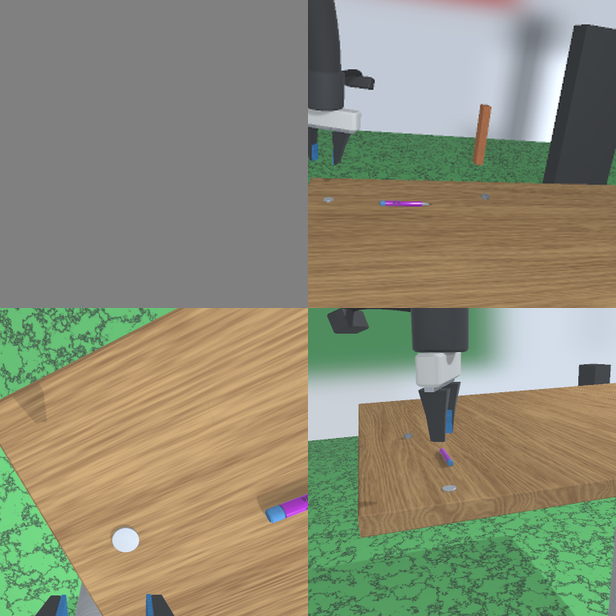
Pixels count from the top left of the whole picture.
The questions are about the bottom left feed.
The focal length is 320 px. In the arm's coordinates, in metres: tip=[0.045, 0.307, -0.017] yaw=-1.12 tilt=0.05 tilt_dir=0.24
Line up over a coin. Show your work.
Coin: at (125, 539)
Spot straight below the gripper: (111, 535)
Offset right in the image: about 0.011 m
Offset up in the image: about -0.003 m
Image right, in the arm's axes = (cos(yaw), sin(yaw)) = (cos(-1.12), sin(-1.12)) = (0.436, -0.900)
Image up, in the arm's axes = (-sin(yaw), cos(yaw)) = (0.900, 0.436)
Move = offset right * image right + offset up * image up = 0.011 * (0.436, -0.900) + (-0.003) * (0.900, 0.436) = (0.002, -0.011) m
Target = tip + move = (0.045, 0.307) + (0.002, -0.011) = (0.047, 0.296) m
Distance to move = sqrt(0.002^2 + (-0.011)^2) = 0.011 m
Lined up before the move (within 0.02 m)? 0.011 < 0.02, so yes
